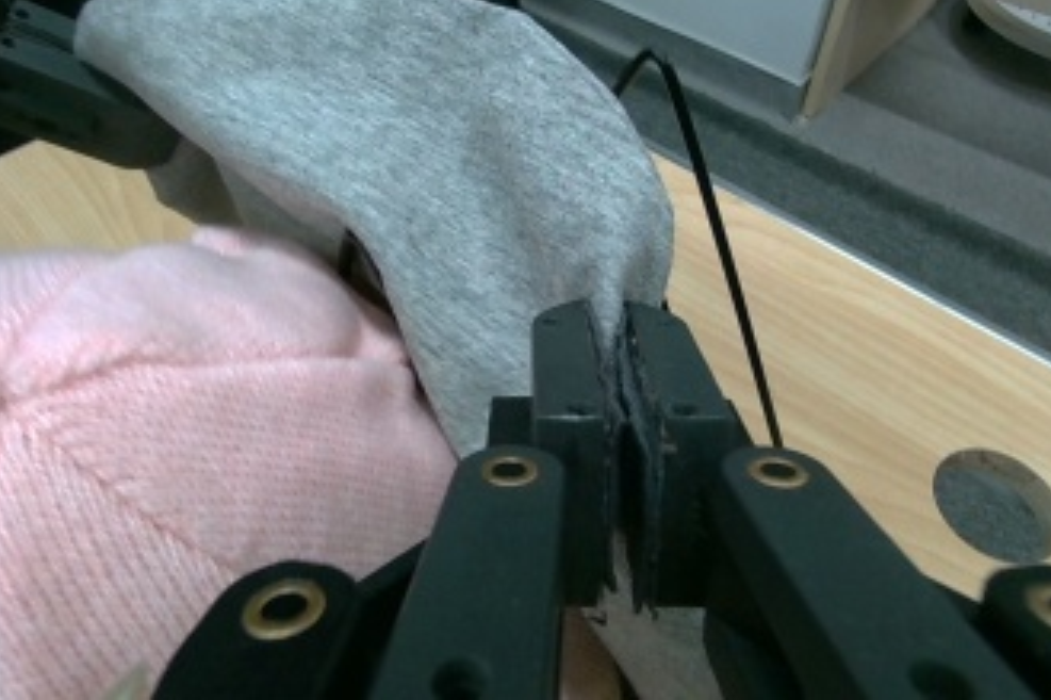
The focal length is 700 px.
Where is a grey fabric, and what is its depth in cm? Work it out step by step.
Position in the image: (388, 116)
Endpoints: (298, 239), (498, 6)
Size in pixels = √((498 - 298)² + (239 - 6)²) = 307 px
Actual size ≈ 6.3 cm
Distance = focal length × actual size / size in pixels = 700 × 6.3 / 307 = 14.4 cm
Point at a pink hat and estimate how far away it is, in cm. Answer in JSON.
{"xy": [145, 407], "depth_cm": 9.4}
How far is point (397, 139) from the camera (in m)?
0.135
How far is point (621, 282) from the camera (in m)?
0.117
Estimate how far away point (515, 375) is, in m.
0.119
